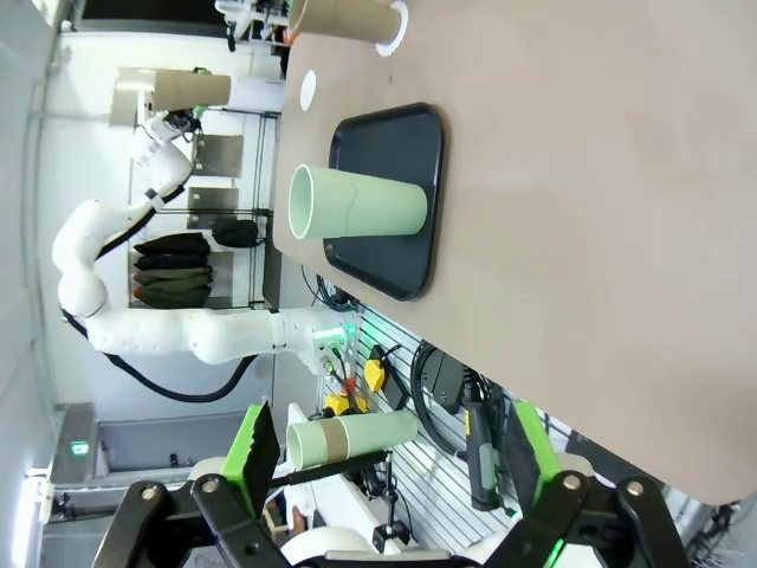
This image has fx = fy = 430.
Hey, how would you shift the tan cup at <367, 20> so it ends up where the mint cup at <335, 204> is? Use the camera's left/right, up/down and forward/back.
Answer: Left: 3.0 cm; down: 30.8 cm; back: 8.5 cm.
Is the mint cup at <335, 204> wider than 13 cm in width? Answer yes or no.
Answer: No.
